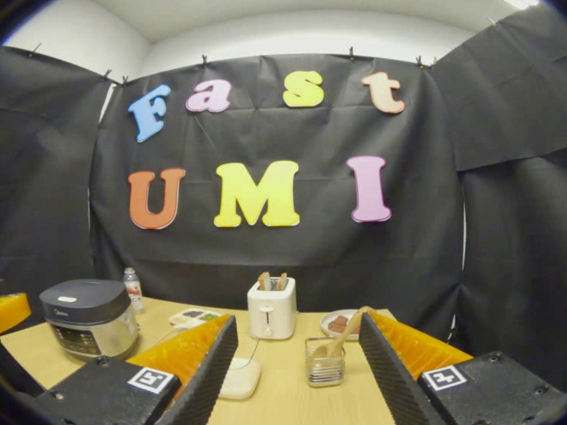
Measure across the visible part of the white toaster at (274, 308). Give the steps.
Physical size: about 13.6 cm
Opposite edges: (248, 310), (296, 308)
Apparent size = sqrt((296 - 248)^2 + (310 - 308)^2) = 48 px
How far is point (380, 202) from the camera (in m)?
0.959
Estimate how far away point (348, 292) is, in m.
0.950
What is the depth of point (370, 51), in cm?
109.8
